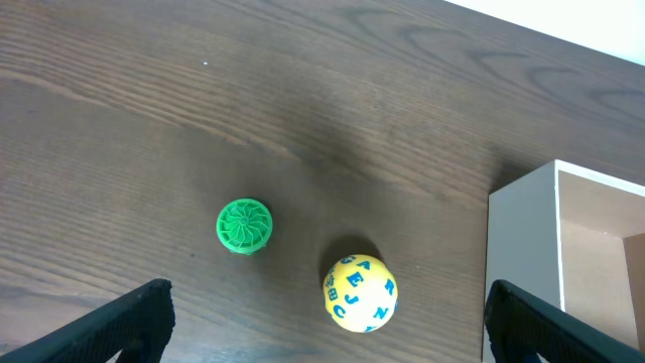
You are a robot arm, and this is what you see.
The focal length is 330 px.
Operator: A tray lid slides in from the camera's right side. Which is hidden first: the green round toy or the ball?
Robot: the ball
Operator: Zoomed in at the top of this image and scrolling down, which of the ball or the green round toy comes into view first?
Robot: the green round toy
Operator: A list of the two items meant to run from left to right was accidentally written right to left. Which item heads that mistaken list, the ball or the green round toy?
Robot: the ball
